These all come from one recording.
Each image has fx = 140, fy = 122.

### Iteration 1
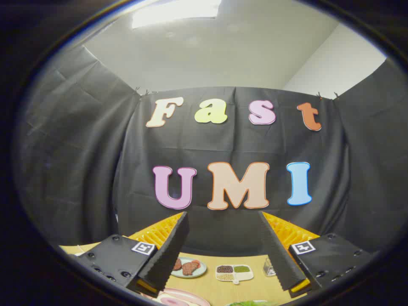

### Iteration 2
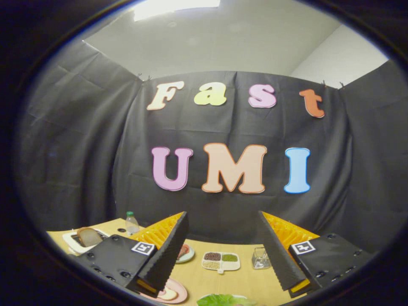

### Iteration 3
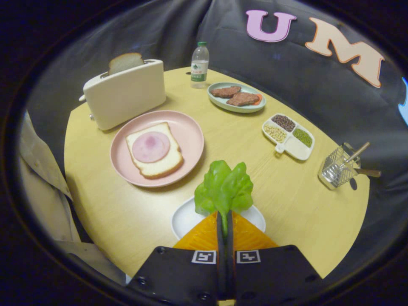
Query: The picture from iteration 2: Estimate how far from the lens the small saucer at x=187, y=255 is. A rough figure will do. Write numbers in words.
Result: Four hundred fifty-seven millimetres.
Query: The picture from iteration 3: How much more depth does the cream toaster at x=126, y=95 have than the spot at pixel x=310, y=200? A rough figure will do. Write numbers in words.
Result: Fifty-one millimetres.
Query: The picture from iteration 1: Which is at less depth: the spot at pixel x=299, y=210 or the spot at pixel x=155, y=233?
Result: The spot at pixel x=155, y=233.
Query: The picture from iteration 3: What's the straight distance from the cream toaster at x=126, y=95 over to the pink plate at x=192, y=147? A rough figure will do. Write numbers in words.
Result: Two hundred thirty-three millimetres.
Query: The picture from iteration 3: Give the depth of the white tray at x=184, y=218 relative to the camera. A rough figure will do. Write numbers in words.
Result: Two hundred five millimetres.
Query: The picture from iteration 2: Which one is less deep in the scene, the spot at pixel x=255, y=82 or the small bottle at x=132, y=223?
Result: The small bottle at x=132, y=223.
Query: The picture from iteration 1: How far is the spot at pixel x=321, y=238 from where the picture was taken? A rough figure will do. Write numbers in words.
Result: Fifty millimetres.
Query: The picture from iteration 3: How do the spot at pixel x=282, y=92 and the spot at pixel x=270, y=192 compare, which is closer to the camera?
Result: The spot at pixel x=270, y=192.
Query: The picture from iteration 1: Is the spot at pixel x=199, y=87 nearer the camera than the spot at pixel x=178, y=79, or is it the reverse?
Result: The spot at pixel x=199, y=87.
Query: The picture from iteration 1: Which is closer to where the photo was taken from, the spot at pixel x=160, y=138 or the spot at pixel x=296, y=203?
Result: The spot at pixel x=296, y=203.
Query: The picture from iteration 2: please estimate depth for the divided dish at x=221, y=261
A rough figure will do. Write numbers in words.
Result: Four hundred seventeen millimetres.
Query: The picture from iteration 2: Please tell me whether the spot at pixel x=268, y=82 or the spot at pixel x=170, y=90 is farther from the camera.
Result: The spot at pixel x=170, y=90.
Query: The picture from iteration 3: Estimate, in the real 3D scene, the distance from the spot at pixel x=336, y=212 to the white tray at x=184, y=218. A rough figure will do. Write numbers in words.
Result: Three hundred sixty-six millimetres.
